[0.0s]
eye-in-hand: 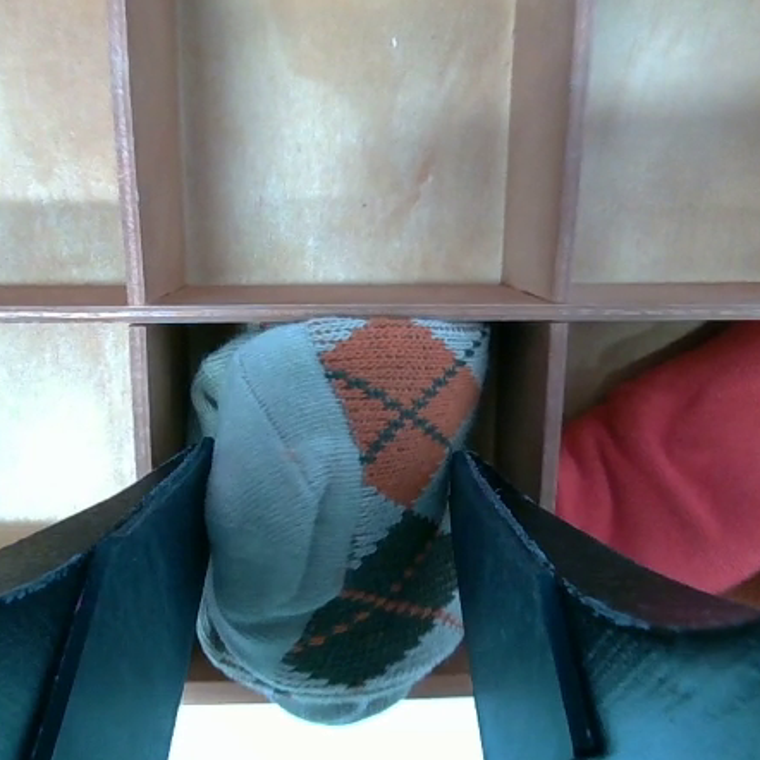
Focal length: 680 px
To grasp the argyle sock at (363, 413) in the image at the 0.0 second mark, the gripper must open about 5 centimeters.
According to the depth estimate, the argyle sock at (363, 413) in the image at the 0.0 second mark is 12 centimeters from the camera.
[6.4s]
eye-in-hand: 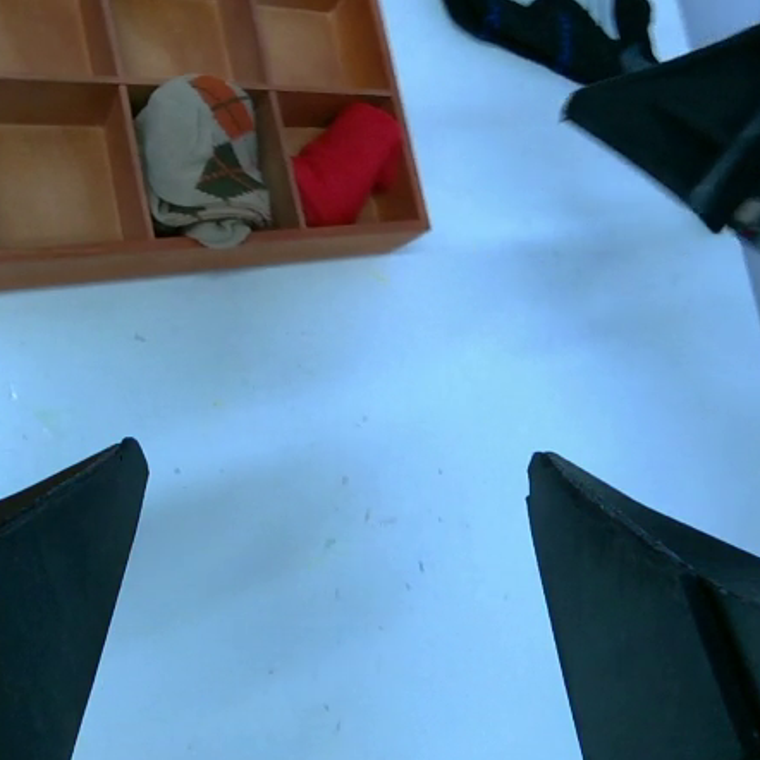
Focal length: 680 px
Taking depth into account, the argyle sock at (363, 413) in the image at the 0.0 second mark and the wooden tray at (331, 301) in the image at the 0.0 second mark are 2 centimeters apart.
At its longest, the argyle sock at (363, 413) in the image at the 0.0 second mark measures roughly 8 centimeters.
